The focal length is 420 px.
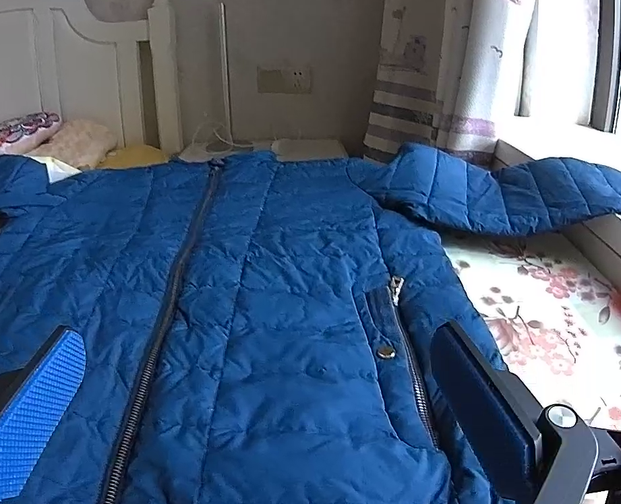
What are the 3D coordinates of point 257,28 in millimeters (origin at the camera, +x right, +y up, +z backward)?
(-136, 619, -1033)

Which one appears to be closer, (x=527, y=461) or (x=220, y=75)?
(x=527, y=461)

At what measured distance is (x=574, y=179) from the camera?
42.6 cm

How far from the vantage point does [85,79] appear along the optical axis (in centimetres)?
103.0

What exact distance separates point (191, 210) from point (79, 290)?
7.22 inches

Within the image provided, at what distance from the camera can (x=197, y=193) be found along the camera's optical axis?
525mm

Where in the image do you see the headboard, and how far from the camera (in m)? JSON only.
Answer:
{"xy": [14, 65], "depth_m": 0.966}

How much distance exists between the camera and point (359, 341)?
30.0 centimetres

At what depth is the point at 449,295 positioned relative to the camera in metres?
0.351

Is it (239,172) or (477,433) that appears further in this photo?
(239,172)

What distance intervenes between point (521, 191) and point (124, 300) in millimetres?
454

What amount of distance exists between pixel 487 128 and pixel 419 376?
19.89 inches

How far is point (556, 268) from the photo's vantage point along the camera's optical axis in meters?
0.431

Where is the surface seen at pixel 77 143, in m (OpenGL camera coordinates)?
(-0.606, 0.278, -0.939)

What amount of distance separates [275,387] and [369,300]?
0.394 ft

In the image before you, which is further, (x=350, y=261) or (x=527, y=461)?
(x=350, y=261)

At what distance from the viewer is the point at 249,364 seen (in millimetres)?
272

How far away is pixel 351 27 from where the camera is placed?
1.055 meters
